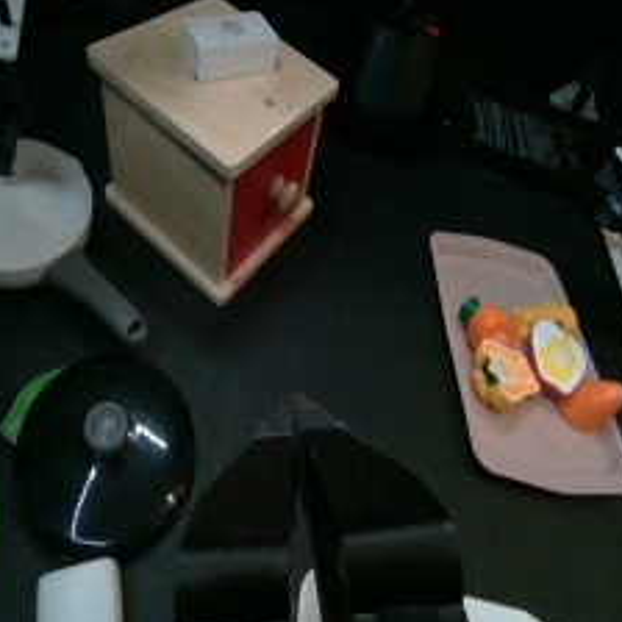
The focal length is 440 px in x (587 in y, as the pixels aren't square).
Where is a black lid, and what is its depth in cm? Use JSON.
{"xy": [104, 451], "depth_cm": 28.0}
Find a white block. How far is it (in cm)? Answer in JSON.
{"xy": [220, 40], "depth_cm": 36.1}
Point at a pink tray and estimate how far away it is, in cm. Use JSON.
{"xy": [528, 451], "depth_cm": 39.1}
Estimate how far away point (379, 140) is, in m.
0.561
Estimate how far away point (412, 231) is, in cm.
50.6
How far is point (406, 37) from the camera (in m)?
0.528
